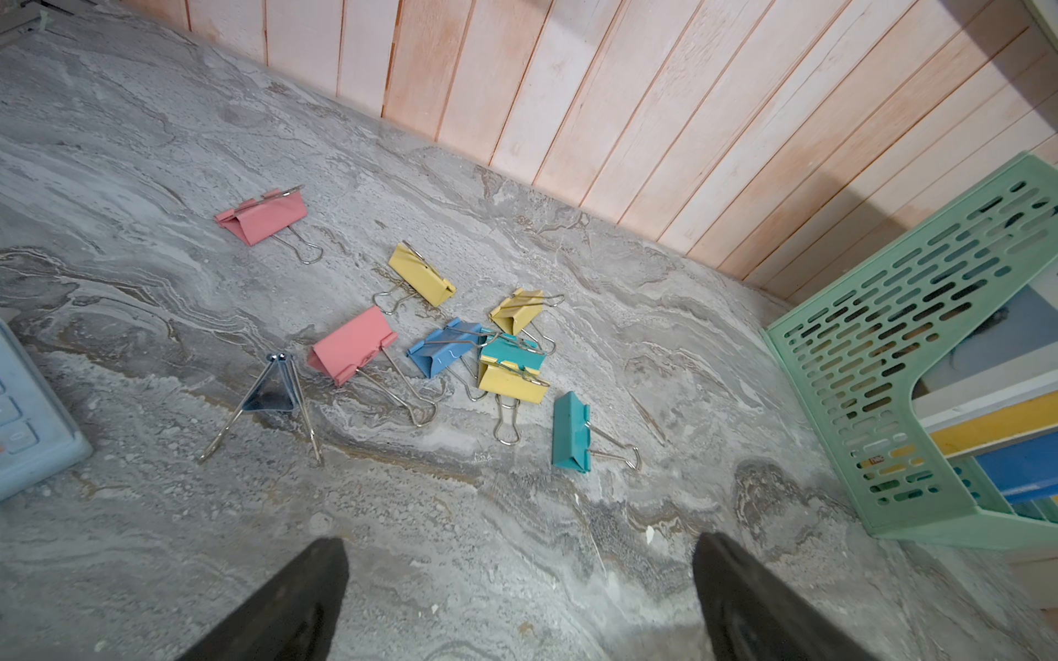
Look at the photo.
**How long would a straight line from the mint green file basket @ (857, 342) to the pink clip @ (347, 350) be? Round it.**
Approx. 0.53 meters

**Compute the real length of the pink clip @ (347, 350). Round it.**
Approx. 0.05 meters

